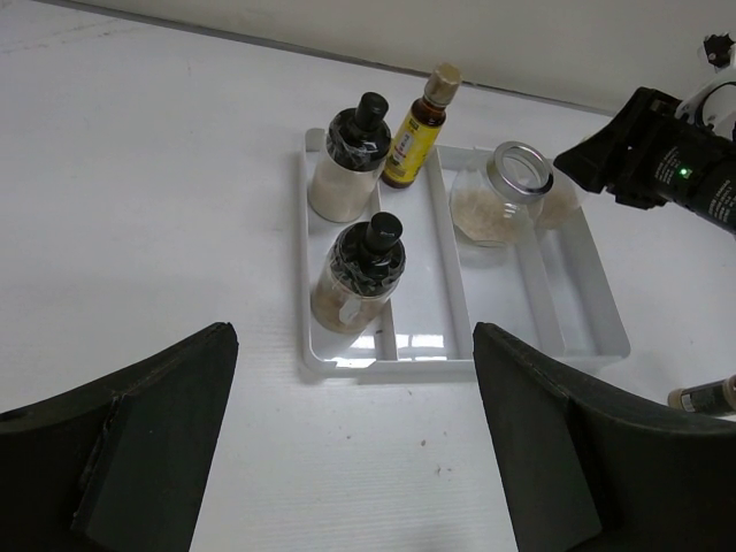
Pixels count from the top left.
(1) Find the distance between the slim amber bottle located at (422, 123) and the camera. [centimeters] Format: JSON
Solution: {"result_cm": 44.4}
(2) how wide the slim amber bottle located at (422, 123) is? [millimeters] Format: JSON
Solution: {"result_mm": 35}
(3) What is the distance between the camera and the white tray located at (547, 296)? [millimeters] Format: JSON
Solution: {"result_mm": 483}
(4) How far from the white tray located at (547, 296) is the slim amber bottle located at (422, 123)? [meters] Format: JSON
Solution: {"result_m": 0.225}
